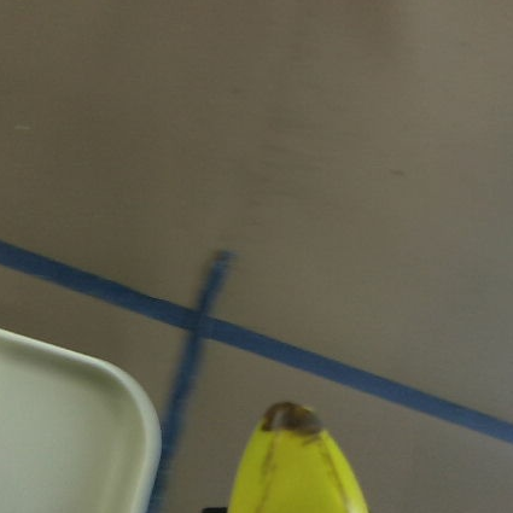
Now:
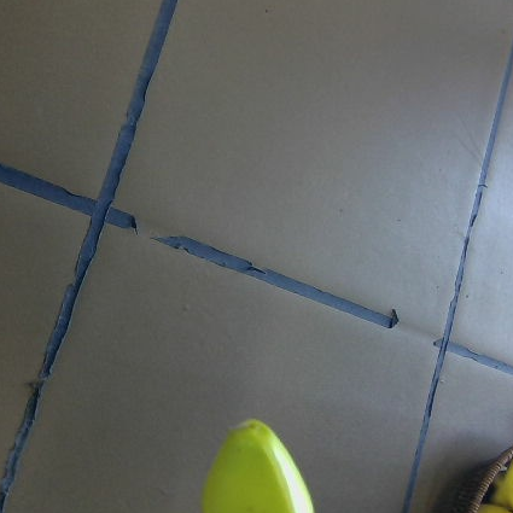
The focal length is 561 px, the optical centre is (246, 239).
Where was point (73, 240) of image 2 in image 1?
out of view
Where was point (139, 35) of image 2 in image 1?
out of view
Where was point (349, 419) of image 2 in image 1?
out of view
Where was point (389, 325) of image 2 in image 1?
out of view
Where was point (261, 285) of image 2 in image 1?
out of view
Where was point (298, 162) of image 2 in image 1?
out of view
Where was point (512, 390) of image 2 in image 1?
out of view
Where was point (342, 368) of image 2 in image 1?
out of view
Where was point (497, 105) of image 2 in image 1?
out of view
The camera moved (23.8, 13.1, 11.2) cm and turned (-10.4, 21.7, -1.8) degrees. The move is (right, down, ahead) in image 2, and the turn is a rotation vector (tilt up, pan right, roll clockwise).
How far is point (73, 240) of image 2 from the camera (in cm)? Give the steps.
Same point in image 1: out of view, so can't triangulate
Depth: about 33.8 cm
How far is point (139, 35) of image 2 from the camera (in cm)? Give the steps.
Same point in image 1: out of view, so can't triangulate
Depth: about 35.8 cm
